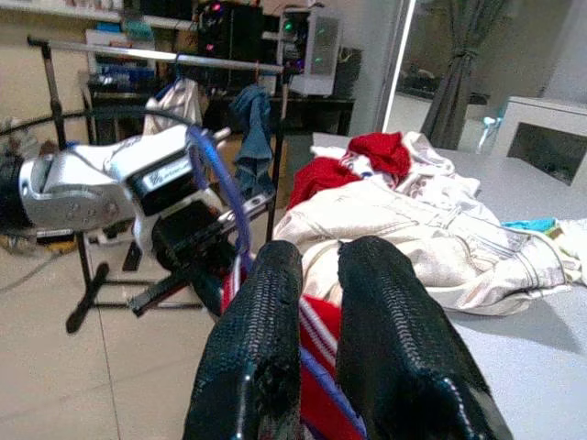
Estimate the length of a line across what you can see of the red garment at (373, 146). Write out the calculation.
True size ≈ 13.7 cm
Edges: (352, 140), (409, 158)
Size in the image = √((409 - 352)² + (158 - 140)²) = 60 px
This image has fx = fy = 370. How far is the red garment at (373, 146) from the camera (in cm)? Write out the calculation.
Depth = focal length × true size / size in the image = 370 × 13.7 / 60 = 84.5 cm
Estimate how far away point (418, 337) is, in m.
0.060
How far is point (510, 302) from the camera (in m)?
0.422
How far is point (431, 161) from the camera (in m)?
0.920
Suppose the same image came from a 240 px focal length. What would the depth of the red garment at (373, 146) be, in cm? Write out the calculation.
Depth = focal length × true size / size in the image = 240 × 13.7 / 60 = 54.8 cm
